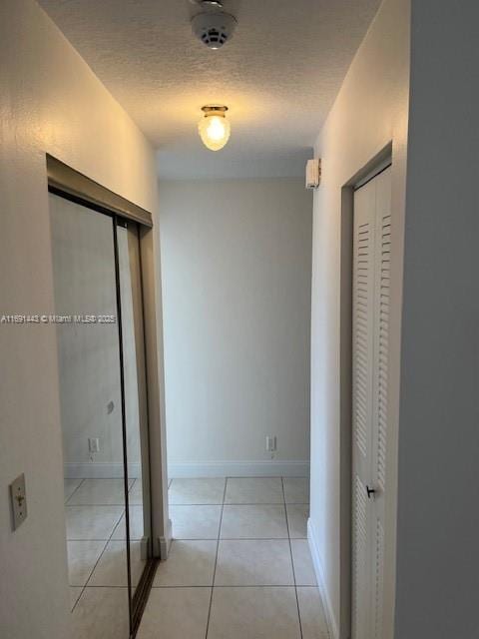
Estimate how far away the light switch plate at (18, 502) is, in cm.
112.2
